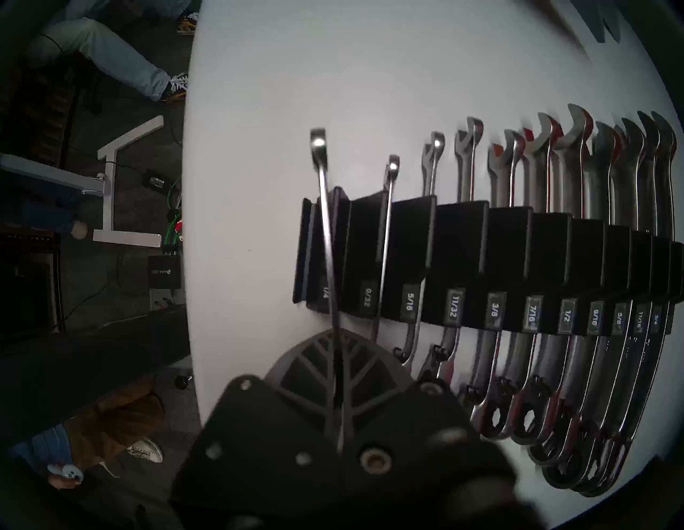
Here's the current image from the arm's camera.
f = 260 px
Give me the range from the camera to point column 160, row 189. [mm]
1093mm.

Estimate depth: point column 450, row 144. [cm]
13.2cm.

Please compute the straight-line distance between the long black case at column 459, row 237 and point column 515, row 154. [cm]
5.9cm.

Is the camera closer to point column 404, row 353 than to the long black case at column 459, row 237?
No.

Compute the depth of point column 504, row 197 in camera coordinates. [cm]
12.3cm.

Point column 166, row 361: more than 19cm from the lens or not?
Yes.

